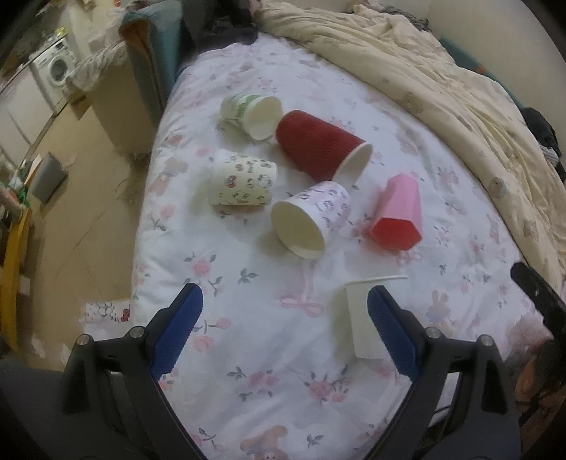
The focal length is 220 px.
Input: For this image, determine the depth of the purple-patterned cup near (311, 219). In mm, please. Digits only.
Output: 196
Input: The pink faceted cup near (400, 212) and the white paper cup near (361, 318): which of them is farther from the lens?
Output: pink faceted cup
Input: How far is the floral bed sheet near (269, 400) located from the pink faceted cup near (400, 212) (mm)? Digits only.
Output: 254
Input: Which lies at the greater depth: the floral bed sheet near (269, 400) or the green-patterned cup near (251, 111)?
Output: green-patterned cup
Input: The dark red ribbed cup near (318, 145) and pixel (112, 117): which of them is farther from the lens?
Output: pixel (112, 117)
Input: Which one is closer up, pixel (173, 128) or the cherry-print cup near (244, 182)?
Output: cherry-print cup near (244, 182)
